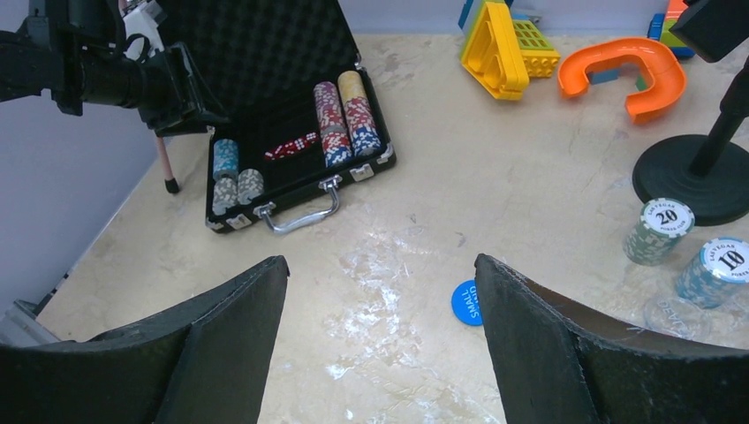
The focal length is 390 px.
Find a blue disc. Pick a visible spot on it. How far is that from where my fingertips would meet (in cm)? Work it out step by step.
Where the fingertips would meet: pixel (376, 285), depth ≈ 14.8 cm
Blue disc: pixel (466, 309), depth ≈ 41.2 cm
Ahead = object depth − fingertip depth = 41.2 − 14.8 = 26.4 cm
Right of the fingertips ≈ 9.4 cm
Down from the fingertips ≈ 7.3 cm
Distance = √(ahead² + right² + down²) = √(26.4² + 9.4² + 7.3²) = 29.0 cm
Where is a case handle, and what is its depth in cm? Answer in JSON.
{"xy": [329, 185], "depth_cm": 52.7}
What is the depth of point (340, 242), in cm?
51.3
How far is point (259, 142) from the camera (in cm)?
63.9
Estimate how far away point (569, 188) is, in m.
0.448
